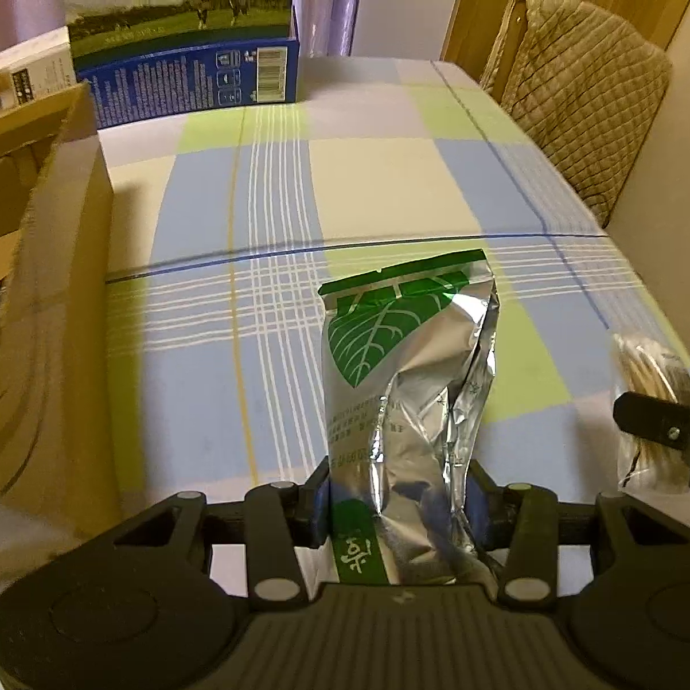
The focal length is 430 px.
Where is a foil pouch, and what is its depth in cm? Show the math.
Position in the image: (409, 332)
Endpoints: (327, 426), (479, 421)
Span in the image = √((479 - 327)² + (426 - 421)²) = 152 px
Real span ≈ 5.2 cm
Distance = focal length × real span / span in the image = 430 × 5.2 / 152 = 14.7 cm
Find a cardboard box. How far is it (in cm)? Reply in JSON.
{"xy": [53, 384], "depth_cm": 15.0}
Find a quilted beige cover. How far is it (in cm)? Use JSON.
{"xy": [585, 89], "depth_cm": 65.0}
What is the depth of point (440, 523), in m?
0.119
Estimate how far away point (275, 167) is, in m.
0.381
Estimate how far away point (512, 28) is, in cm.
55.1
